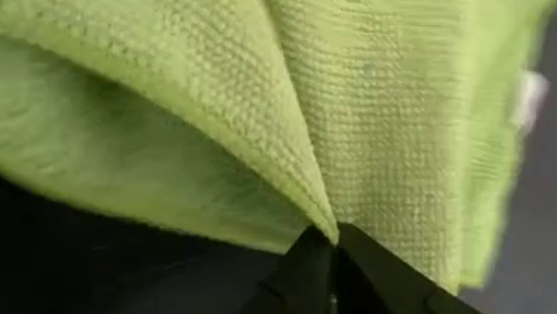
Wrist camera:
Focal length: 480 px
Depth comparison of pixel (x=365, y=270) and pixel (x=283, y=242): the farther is pixel (x=283, y=242).
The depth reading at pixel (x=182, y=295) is 11.4 centimetres.
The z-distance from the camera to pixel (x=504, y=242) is 18.8 centimetres.
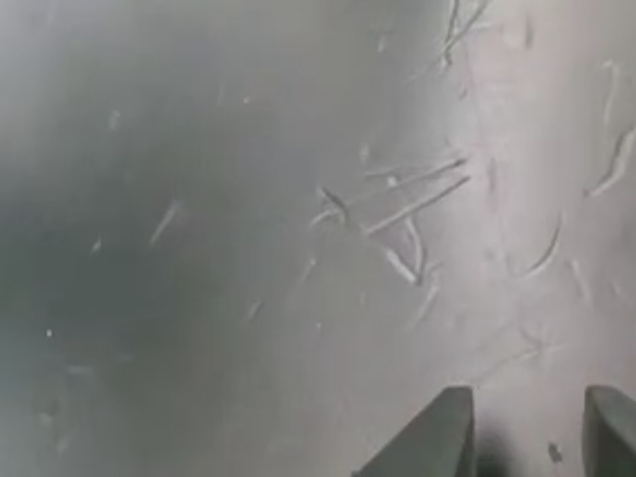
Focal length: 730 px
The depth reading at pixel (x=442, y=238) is 13.2 centimetres.
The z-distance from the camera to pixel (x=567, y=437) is 10.7 centimetres.
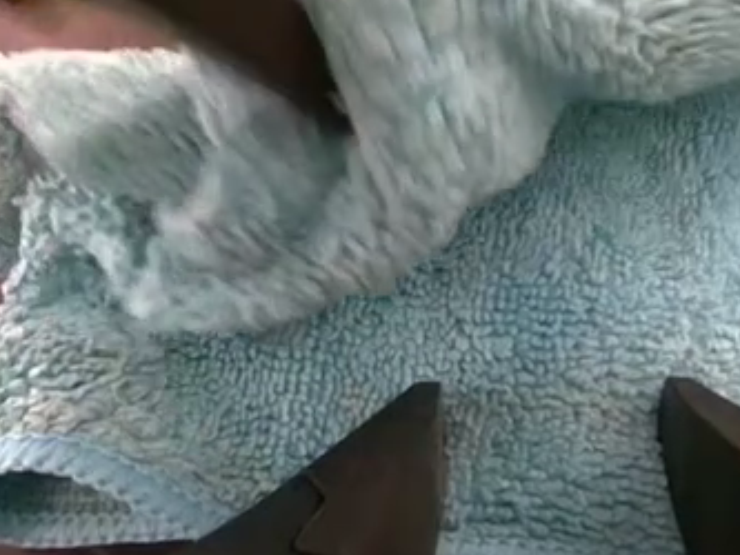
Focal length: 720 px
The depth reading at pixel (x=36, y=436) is 10.8 centimetres.
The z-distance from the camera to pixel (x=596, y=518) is 9.3 centimetres.
